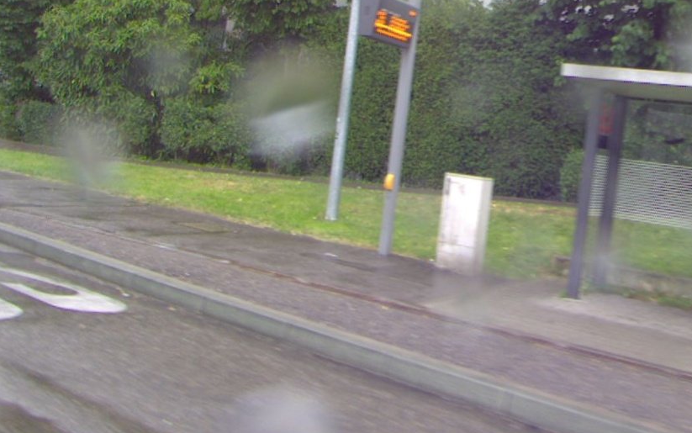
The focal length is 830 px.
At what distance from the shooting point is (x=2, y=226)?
32.5 ft

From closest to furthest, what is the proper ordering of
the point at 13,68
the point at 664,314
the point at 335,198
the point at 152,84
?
the point at 664,314 → the point at 335,198 → the point at 152,84 → the point at 13,68

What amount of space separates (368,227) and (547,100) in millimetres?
5666

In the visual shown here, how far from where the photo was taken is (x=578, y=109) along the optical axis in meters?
16.3

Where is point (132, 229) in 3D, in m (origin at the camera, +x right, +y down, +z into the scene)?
(-2.58, 0.14, 11.02)

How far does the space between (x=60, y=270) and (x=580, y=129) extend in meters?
10.9

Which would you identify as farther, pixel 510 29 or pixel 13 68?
pixel 13 68

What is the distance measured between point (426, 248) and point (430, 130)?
20.5ft

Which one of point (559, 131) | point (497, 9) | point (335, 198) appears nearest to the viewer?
point (335, 198)

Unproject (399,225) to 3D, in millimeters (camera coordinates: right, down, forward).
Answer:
(850, 135, 12788)

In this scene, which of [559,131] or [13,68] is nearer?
[559,131]

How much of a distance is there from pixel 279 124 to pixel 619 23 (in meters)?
7.89

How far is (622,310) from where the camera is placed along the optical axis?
29.2 ft

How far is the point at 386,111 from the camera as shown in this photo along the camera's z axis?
18.0m

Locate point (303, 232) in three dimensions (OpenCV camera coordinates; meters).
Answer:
(-0.56, 0.21, 12.31)

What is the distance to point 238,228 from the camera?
12.6m

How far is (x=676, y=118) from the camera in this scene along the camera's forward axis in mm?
15255

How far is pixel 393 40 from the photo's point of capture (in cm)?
1016

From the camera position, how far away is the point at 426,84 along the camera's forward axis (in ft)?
57.4

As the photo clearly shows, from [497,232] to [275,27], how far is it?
9907 millimetres

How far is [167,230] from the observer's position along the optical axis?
11376 millimetres

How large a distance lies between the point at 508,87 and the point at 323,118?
441cm

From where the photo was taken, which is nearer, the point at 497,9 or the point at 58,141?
the point at 497,9
